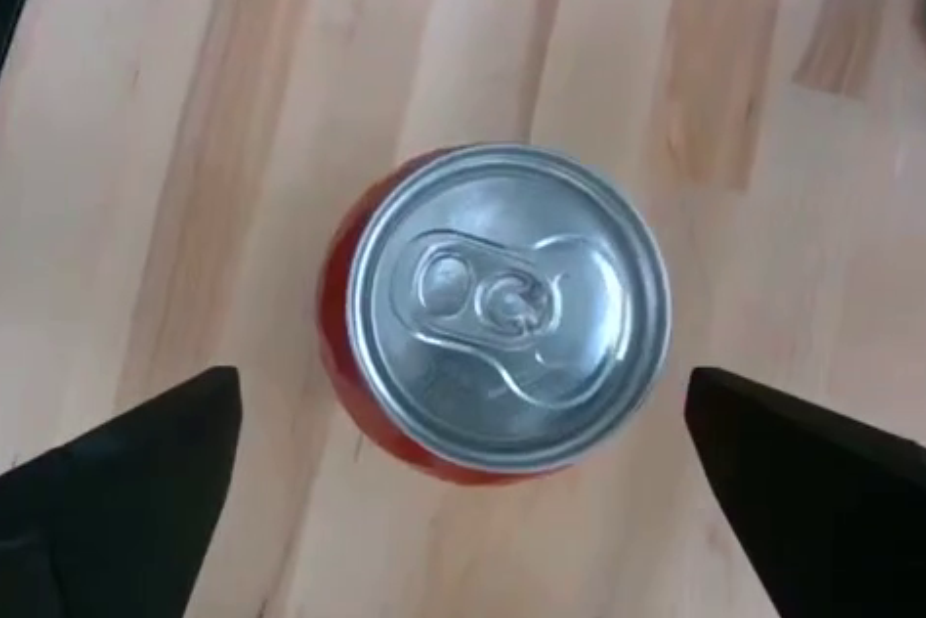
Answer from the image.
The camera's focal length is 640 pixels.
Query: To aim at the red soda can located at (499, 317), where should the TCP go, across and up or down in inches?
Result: Right: 0.1 in; up: 0.6 in
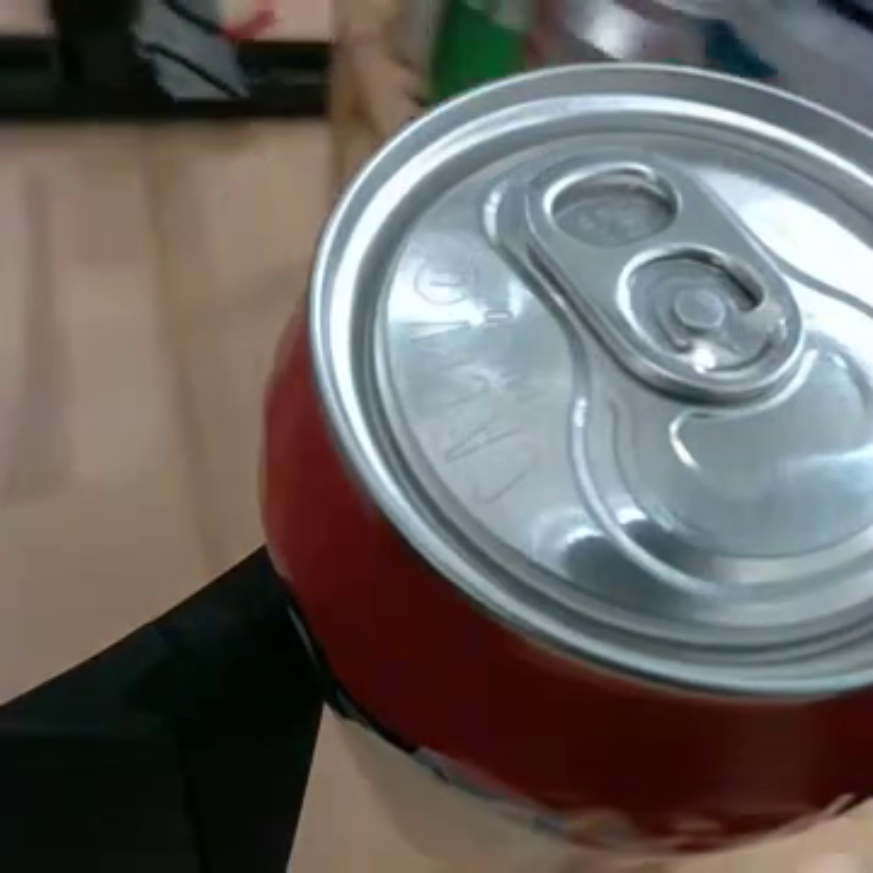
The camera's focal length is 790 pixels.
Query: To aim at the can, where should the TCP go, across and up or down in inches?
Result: Right: 0.1 in; up: 1.2 in
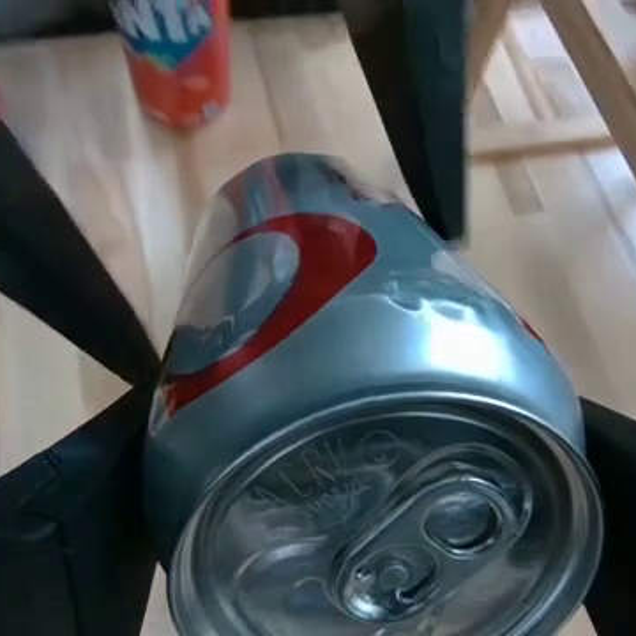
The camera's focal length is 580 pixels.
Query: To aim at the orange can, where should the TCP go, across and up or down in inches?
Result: Left: 3.4 in; up: 3.1 in
